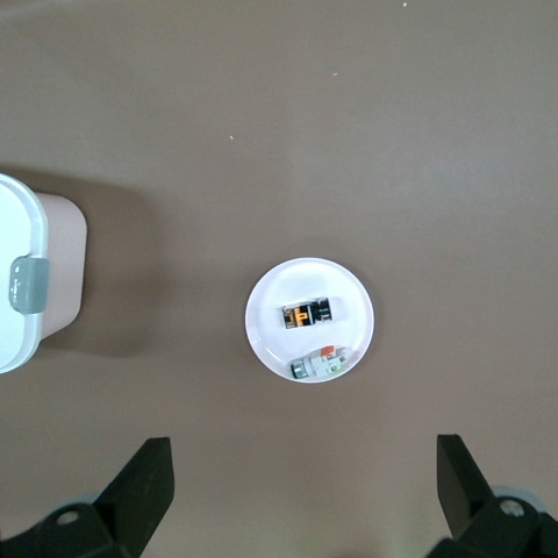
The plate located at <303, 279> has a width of 18.5 cm.
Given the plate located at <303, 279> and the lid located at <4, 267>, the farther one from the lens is the plate.
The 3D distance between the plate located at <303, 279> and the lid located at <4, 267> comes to 36.1 cm.
